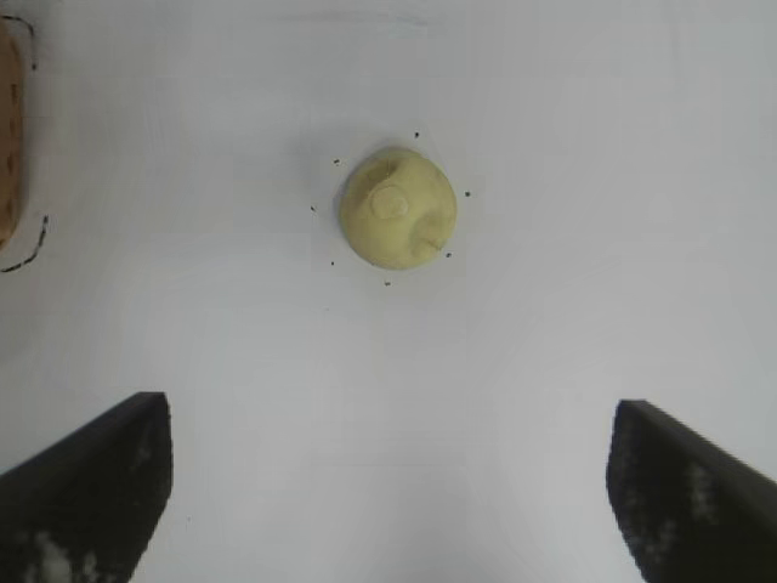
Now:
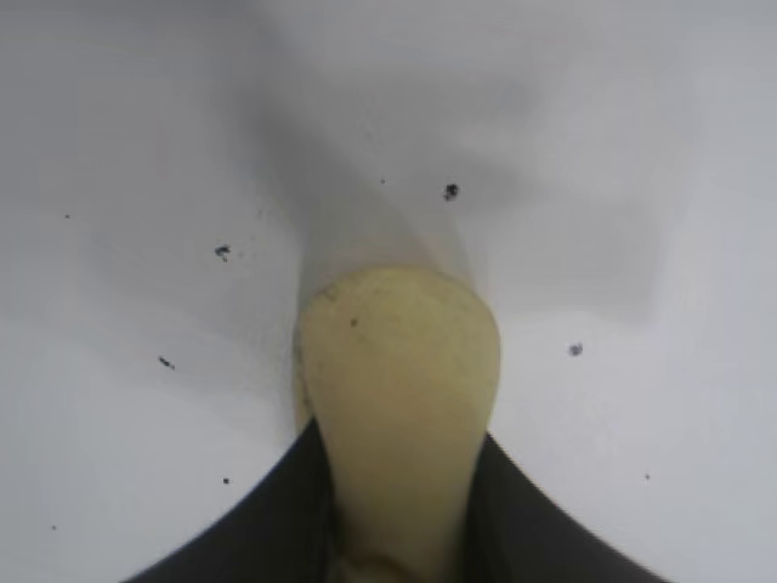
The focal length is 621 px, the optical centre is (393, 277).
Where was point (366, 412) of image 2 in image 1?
[389, 183]
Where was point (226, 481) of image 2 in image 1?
[333, 263]
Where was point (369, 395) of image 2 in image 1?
[390, 179]
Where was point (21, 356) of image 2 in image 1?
[255, 214]
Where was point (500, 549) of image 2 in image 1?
on the gripper
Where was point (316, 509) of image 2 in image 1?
on the gripper
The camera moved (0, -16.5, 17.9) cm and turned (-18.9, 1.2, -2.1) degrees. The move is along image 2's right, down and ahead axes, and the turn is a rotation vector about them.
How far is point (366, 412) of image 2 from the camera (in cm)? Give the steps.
In image 1: (389, 183)
Lens distortion: small
Without the rotation = (389, 183) rotated by (18.9, -1.2, 2.1) degrees = (383, -47)
Shift in y = -47 − 412 = -459 px
Pixels from centre = -47 − 277 = -324 px
Depth = (focal length × move down − pixels from centre × move ahead) / shift = (621 × (-16.5) − (-324) × 17.9) / (-459) = (-10246.5 − (-5799.6)) / (-459) = -4446.9 / (-459) = 9.7 cm
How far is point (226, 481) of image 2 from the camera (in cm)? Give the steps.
In image 1: (333, 263)
Lens distortion: small
Without the rotation = (333, 263) rotated by (18.9, -1.2, 2.1) degrees = (320, 46)
Shift in y = 46 − 481 = -435 px
Pixels from centre = 46 − 277 = -231 px
Depth = (focal length × move down − pixels from centre × move ahead) / shift = (621 × (-16.5) − (-231) × 17.9) / (-435) = (-10246.5 − (-4134.9)) / (-435) = -6111.6 / (-435) = 14.0 cm
